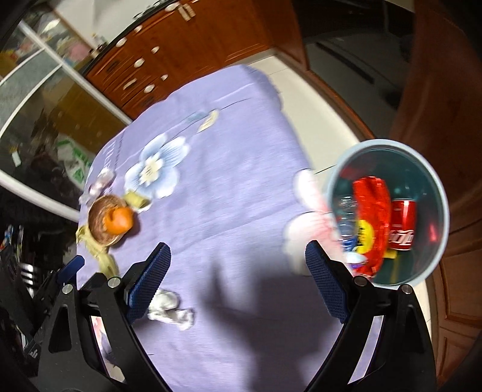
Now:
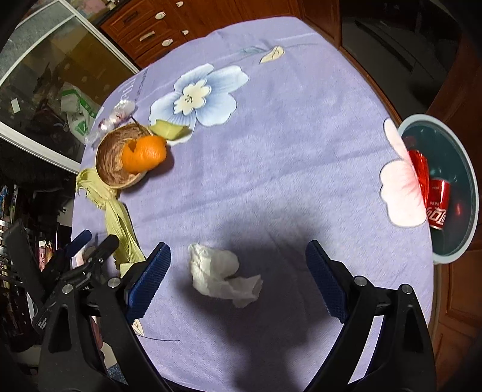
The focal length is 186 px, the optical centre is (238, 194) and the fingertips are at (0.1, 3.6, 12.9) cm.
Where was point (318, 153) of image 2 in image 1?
[231, 218]
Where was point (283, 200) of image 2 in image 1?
[206, 257]
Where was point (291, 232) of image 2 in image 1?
[211, 280]
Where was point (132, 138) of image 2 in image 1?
[111, 205]
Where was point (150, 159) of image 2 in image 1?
[122, 227]
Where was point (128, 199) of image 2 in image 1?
[115, 252]
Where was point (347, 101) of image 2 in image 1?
[261, 162]
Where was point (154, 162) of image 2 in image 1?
[125, 228]
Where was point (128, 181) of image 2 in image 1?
[112, 240]
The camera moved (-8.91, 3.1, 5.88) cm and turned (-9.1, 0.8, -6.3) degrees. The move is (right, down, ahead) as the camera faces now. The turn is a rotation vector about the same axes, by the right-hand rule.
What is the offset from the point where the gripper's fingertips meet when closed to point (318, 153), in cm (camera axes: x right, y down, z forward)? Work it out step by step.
Same point in image 1: (231, 218)
Lens distortion: too large to triangulate
Estimated depth: about 16.2 cm
Right of the camera: about 7.6 cm
Down from the camera: about -3.9 cm
Offset = (right, down, depth) - fingertips = (7.6, -3.9, 16.2) - (0.1, 3.6, 12.9) = (7.5, -7.5, 3.3) cm
Would the fingertips close on that exact spot? no
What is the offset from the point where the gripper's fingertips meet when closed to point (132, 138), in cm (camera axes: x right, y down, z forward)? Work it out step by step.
Same point in image 1: (111, 205)
Lens distortion: too large to triangulate
Estimated depth: about 24.4 cm
Right of the camera: about -16.4 cm
Down from the camera: about -8.7 cm
Offset = (right, down, depth) - fingertips = (-16.4, -8.7, 24.4) - (0.1, 3.6, 12.9) = (-16.5, -12.3, 11.5) cm
Would the fingertips close on that exact spot? no
